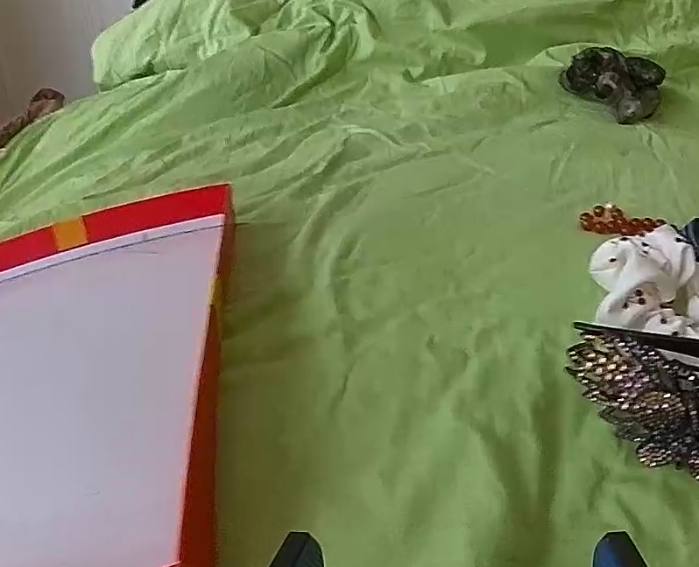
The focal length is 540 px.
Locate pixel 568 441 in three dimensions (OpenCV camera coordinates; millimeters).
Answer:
(83, 59, 186)

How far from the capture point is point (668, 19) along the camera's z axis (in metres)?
0.490

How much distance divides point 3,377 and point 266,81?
0.408 metres

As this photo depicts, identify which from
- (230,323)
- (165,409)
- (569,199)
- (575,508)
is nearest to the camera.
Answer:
(575,508)

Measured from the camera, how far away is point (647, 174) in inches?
13.89

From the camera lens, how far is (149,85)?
605 millimetres

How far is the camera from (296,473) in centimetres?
19.3

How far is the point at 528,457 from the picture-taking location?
7.14 inches

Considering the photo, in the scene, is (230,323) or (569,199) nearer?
(230,323)

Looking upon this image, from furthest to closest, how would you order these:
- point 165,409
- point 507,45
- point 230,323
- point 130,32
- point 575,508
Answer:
point 130,32, point 507,45, point 230,323, point 165,409, point 575,508

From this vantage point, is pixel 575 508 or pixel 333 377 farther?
pixel 333 377

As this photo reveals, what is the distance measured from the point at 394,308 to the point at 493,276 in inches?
2.23

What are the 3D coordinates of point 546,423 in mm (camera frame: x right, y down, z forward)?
(76, 54, 195)

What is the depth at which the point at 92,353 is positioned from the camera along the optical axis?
0.872ft

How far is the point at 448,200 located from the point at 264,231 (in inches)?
4.66

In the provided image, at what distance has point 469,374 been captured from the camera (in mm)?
222

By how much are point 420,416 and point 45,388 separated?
0.644 feet

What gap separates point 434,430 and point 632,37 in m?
0.536

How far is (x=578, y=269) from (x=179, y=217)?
254 millimetres

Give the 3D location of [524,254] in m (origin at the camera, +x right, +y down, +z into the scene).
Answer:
(0.095, -0.018, 0.288)

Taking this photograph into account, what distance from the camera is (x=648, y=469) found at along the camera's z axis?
167 mm

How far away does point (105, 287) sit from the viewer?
1.034 ft

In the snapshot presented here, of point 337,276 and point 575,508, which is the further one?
point 337,276
